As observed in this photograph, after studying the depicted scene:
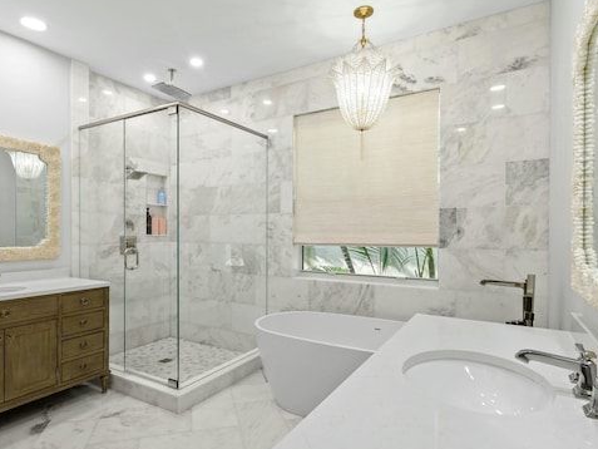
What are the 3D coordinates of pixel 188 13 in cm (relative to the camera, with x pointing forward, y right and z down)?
(238, -75, -142)

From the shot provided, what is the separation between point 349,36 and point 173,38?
133 cm

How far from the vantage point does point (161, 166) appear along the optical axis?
297cm

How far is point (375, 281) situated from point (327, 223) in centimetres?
63

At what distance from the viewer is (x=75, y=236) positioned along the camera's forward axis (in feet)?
9.77

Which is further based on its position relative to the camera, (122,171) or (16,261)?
(122,171)

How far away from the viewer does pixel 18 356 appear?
2099mm

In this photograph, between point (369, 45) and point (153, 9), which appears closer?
point (153, 9)

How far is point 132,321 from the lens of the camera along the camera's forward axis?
10.1ft

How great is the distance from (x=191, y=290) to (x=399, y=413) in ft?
7.45

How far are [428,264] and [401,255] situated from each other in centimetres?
22

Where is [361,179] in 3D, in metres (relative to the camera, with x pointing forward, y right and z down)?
(2.99, 0.51, -0.36)

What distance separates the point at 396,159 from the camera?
113 inches

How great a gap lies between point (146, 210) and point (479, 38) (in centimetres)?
289

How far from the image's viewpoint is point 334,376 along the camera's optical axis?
7.31ft

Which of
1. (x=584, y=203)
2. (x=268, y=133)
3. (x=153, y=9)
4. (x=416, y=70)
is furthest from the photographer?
(x=268, y=133)

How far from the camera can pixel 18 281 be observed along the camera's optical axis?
2.55m

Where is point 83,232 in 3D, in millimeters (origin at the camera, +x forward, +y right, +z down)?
(3031, -1928, 74)

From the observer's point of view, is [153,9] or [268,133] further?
[268,133]

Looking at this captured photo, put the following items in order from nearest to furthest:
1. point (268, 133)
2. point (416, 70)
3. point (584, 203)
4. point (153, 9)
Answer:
point (584, 203) < point (153, 9) < point (416, 70) < point (268, 133)

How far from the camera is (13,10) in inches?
89.6

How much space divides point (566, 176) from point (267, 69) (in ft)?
7.99

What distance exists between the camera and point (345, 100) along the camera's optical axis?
2.31m
